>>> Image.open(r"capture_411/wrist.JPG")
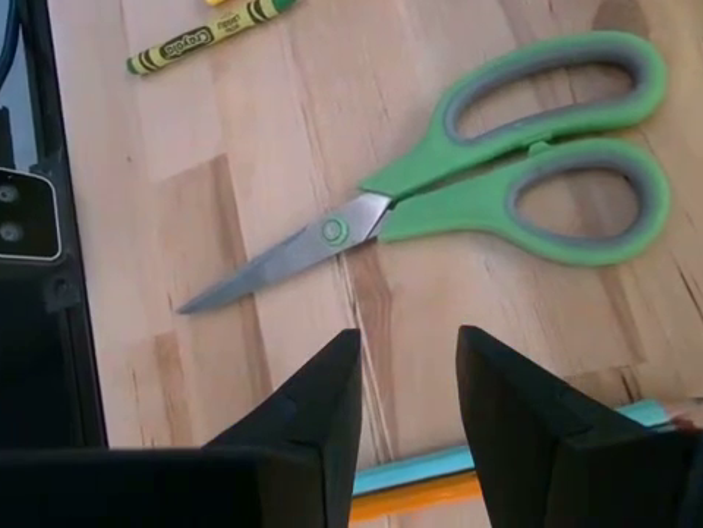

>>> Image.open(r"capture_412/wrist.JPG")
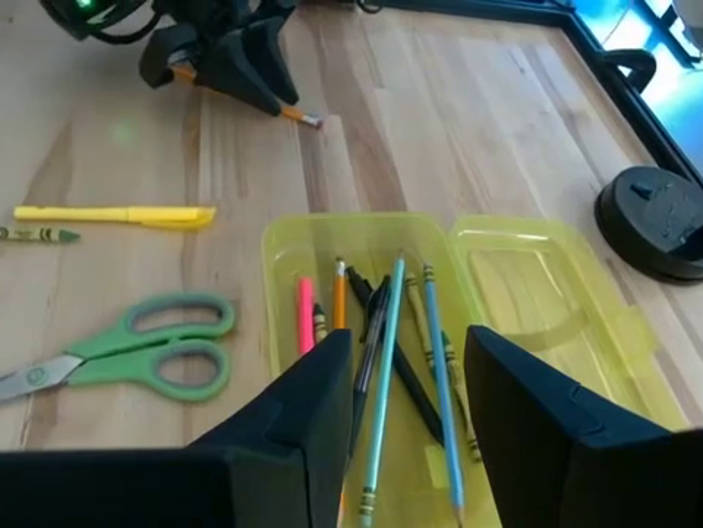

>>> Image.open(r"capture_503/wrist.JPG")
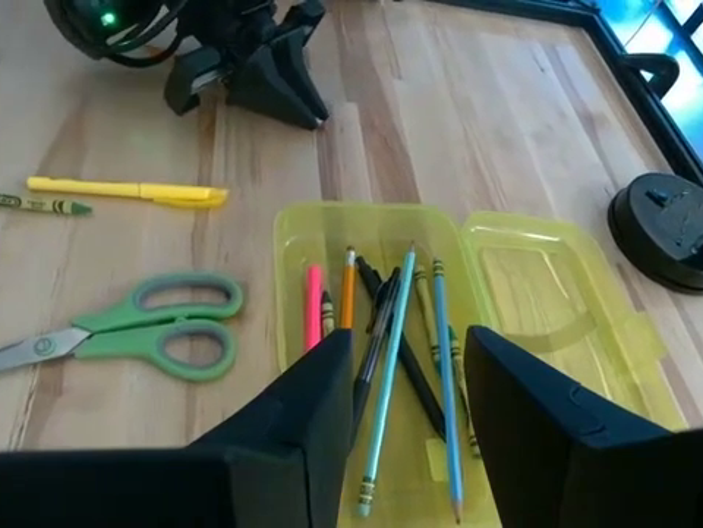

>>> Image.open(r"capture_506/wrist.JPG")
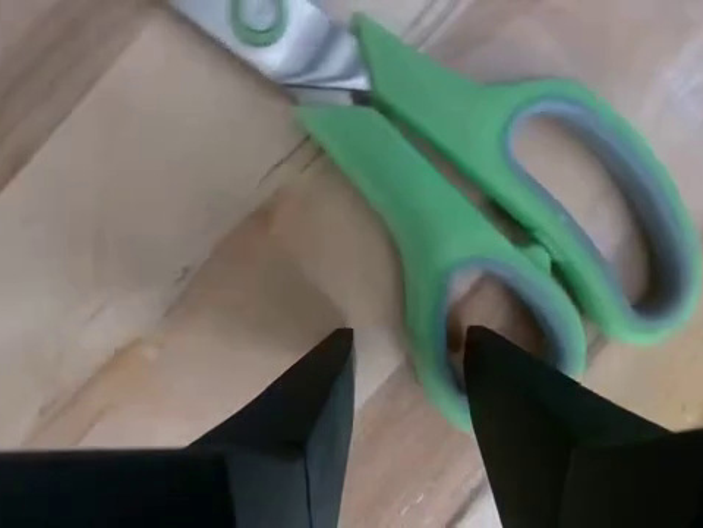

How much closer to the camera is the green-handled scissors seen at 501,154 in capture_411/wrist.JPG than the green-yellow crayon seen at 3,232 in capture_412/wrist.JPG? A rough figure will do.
6 in
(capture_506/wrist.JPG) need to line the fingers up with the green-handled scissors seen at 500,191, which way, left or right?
Right
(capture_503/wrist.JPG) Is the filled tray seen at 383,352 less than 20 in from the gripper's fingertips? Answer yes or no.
Yes
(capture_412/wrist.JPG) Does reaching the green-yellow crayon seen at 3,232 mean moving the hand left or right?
Left
